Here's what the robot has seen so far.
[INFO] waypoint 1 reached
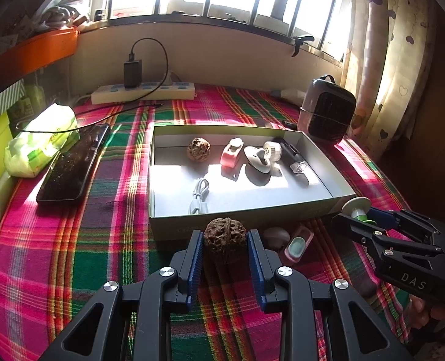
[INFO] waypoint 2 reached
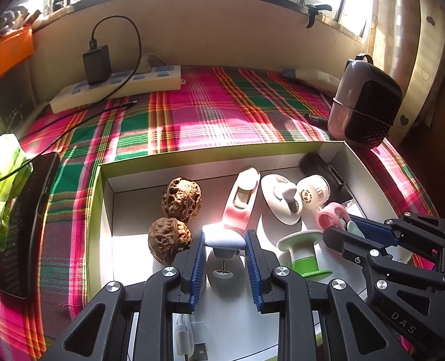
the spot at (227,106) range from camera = 25.8 centimeters
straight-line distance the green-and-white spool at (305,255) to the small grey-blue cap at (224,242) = 5.2 centimeters
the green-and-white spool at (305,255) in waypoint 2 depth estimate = 10.4 centimeters
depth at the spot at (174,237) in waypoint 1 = 15.3 centimeters
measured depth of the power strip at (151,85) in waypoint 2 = 26.1 centimeters
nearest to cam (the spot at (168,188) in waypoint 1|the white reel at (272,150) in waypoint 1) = The spot at (168,188) in waypoint 1
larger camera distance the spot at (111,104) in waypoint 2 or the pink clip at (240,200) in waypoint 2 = The spot at (111,104) in waypoint 2
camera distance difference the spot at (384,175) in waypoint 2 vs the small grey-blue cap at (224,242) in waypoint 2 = 11.3 centimeters
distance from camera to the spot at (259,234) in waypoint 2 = 13.6 centimeters
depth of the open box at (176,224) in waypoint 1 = 14.1 centimeters
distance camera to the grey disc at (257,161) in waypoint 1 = 23.4 centimeters
